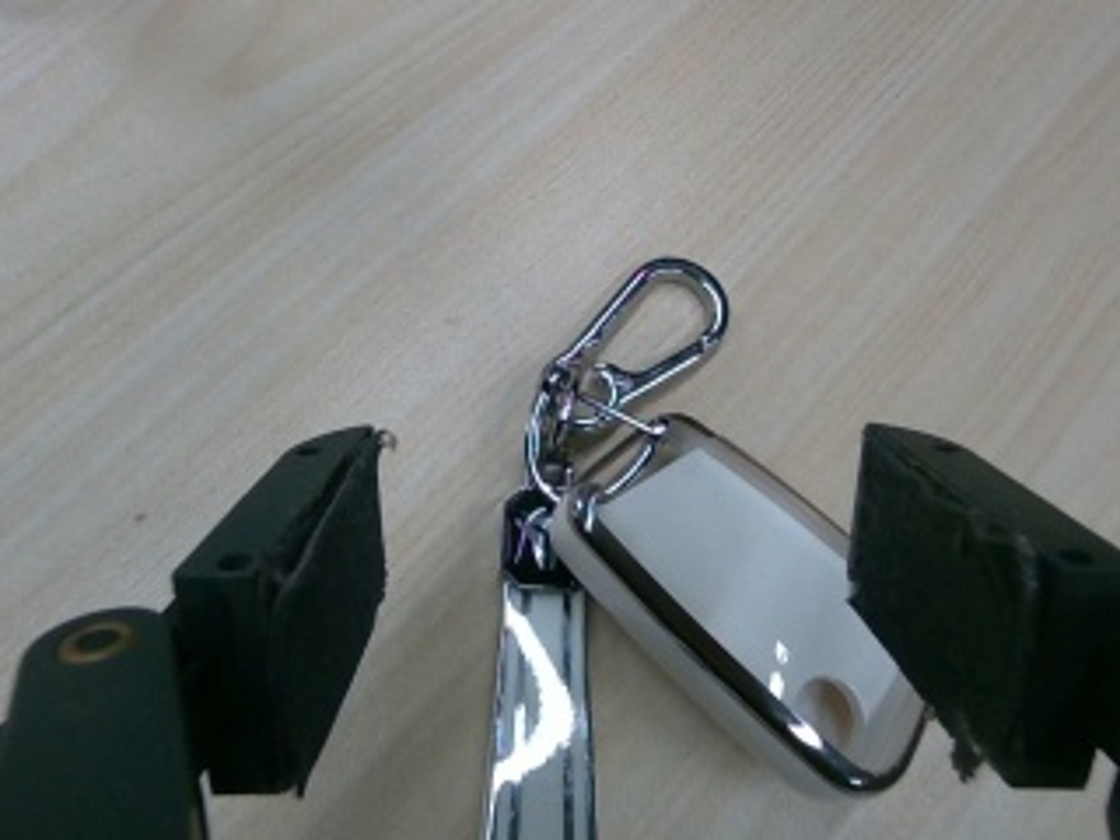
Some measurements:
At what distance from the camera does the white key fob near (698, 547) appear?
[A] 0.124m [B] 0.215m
A

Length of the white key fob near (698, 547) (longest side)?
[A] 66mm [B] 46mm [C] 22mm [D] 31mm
A

